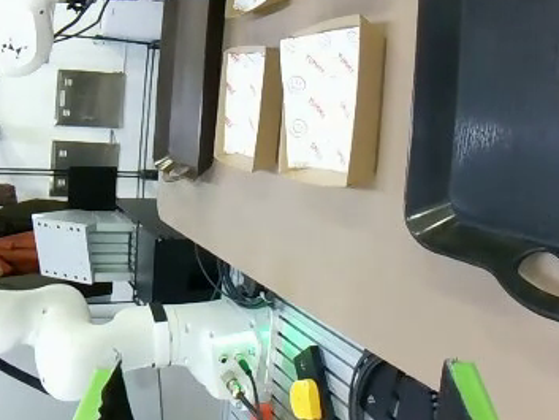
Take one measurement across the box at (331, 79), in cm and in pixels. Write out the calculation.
Real span: about 15.2 cm
Edges: (330, 184), (333, 21)
Span in the image = sqrt((333 - 330)^2 + (184 - 21)^2) = 163 px
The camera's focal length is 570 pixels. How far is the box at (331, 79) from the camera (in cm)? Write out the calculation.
Depth = focal length * real span / span in the image = 570 * 15.2 / 163 = 53.2 cm
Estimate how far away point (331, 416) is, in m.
0.797
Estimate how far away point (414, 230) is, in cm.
38.8
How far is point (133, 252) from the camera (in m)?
2.033
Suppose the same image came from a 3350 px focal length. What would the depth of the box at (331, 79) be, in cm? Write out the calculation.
Depth = focal length * real span / span in the image = 3350 * 15.2 / 163 = 312.4 cm
